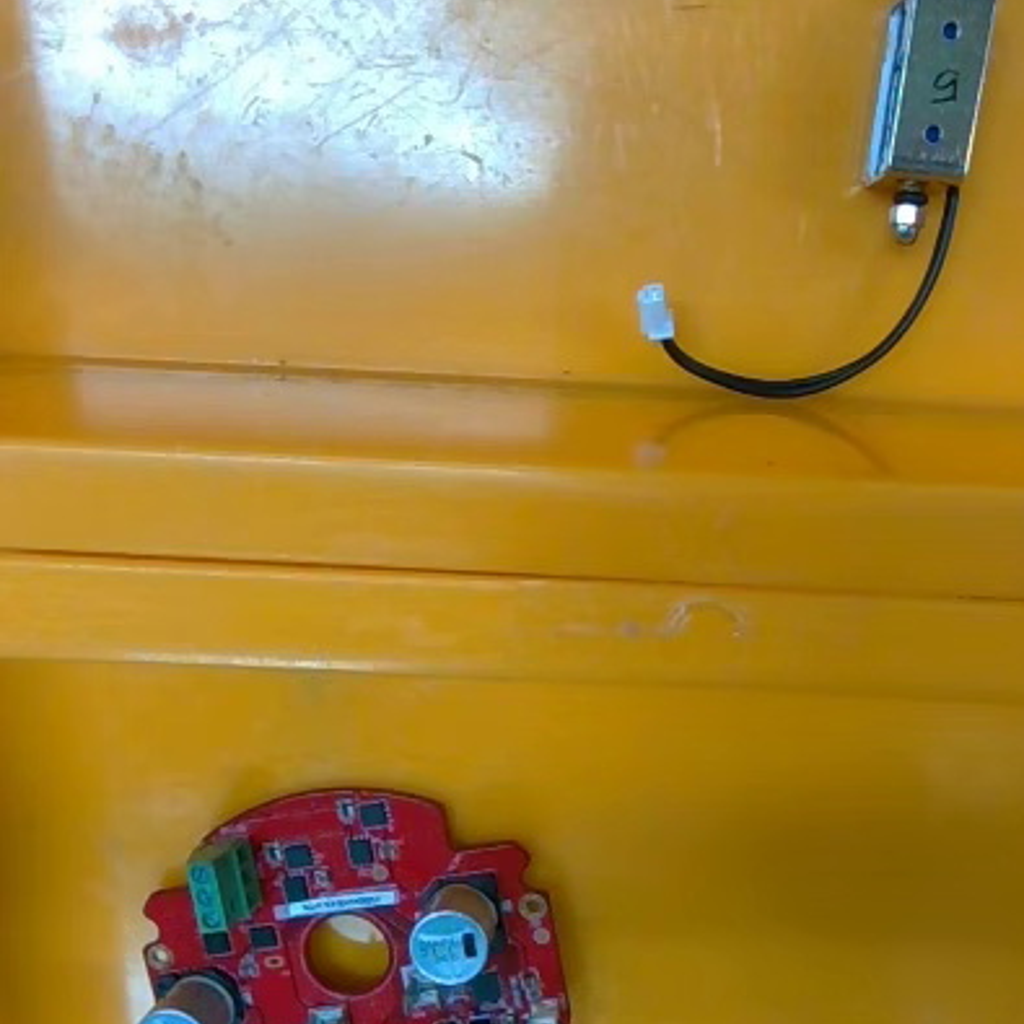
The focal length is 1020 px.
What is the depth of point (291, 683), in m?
0.210
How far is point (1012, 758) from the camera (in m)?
0.213
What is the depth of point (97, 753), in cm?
21.6
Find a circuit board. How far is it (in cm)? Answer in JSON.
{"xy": [473, 970], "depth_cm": 20.4}
